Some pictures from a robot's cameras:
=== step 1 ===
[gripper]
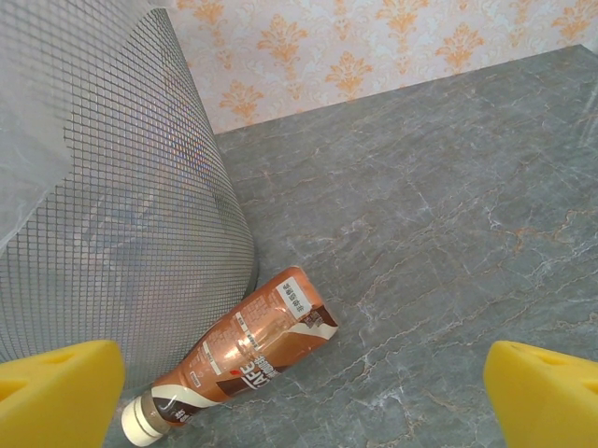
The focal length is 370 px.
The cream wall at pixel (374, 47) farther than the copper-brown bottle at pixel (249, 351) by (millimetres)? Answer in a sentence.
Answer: In this image, the cream wall at pixel (374, 47) is behind the copper-brown bottle at pixel (249, 351) by roughly 204 mm.
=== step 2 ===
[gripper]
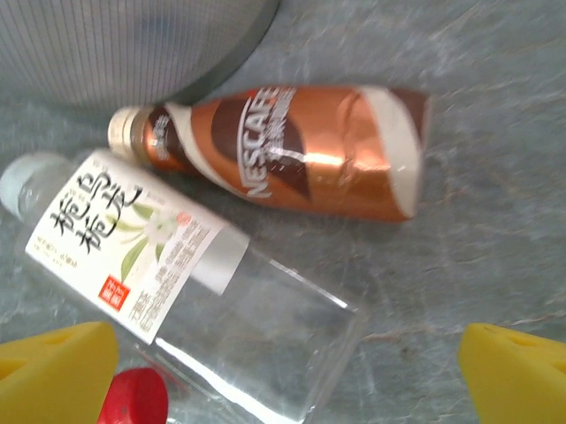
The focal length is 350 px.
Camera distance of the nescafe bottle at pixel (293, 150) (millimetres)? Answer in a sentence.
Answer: The distance from the camera to the nescafe bottle at pixel (293, 150) comes out to 138 mm.
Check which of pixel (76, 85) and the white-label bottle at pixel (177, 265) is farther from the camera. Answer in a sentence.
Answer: When pixel (76, 85) and the white-label bottle at pixel (177, 265) are compared by camera distance, the farther is pixel (76, 85).
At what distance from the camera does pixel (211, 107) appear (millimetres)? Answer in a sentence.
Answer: The range from the camera to pixel (211, 107) is 161 mm.
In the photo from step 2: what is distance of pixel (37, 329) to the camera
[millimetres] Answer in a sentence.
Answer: Pixel (37, 329) is at a depth of 203 mm.
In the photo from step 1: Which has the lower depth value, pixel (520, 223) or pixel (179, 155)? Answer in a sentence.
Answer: Of pixel (520, 223) and pixel (179, 155), the camera is closer to pixel (179, 155).
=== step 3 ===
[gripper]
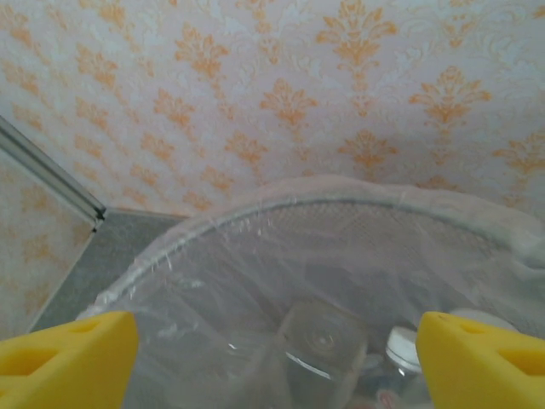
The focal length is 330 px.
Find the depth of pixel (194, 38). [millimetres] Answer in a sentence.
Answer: Pixel (194, 38) sits 298 mm from the camera.
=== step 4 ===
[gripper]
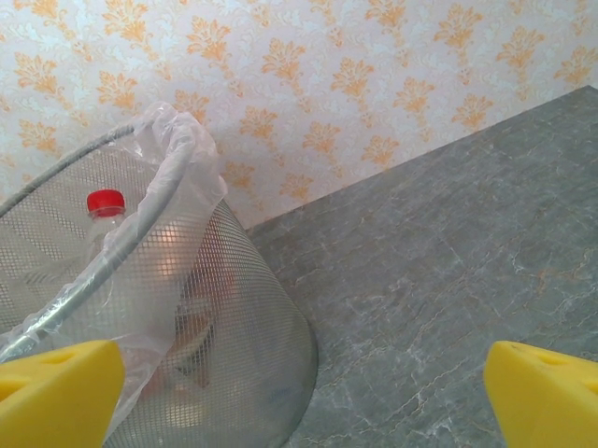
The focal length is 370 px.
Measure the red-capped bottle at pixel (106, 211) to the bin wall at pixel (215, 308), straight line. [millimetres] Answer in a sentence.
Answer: distance from the red-capped bottle at pixel (106, 211) to the bin wall at pixel (215, 308) is roughly 168 mm
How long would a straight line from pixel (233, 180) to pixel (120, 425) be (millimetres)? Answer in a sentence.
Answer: Pixel (233, 180) and pixel (120, 425) are 405 mm apart.
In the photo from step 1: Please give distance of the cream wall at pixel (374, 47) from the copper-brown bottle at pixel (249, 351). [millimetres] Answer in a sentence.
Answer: The Euclidean distance from the cream wall at pixel (374, 47) to the copper-brown bottle at pixel (249, 351) measures 382 mm.
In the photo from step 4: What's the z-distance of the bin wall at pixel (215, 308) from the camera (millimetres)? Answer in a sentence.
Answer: The depth of the bin wall at pixel (215, 308) is 257 mm.
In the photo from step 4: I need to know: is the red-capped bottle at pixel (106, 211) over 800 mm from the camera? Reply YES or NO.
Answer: NO
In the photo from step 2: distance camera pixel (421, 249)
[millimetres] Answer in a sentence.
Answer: From where the picture was taken, pixel (421, 249) is about 177 mm away.
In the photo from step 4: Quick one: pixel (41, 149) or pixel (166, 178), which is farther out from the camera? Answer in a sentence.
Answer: Between pixel (166, 178) and pixel (41, 149), the object deeper in the scene is pixel (41, 149).
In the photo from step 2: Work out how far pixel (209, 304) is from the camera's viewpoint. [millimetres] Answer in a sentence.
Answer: The distance between the lens and pixel (209, 304) is 189 mm.
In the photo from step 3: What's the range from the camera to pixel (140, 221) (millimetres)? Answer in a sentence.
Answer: The photo places pixel (140, 221) at a depth of 616 mm.
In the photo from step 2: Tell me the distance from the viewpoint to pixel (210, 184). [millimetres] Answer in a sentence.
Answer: The z-distance from the camera to pixel (210, 184) is 204 mm.
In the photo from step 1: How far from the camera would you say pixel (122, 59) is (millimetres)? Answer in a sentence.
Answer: The depth of pixel (122, 59) is 155 mm.
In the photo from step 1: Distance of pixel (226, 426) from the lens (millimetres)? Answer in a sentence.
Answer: Pixel (226, 426) sits 263 mm from the camera.
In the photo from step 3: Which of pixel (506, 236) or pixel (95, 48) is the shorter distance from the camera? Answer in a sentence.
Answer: Comparing how far pixel (506, 236) and pixel (95, 48) are from the camera, the nearer is pixel (506, 236).
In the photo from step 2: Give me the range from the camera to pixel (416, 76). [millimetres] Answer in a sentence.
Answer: Pixel (416, 76) sits 197 mm from the camera.
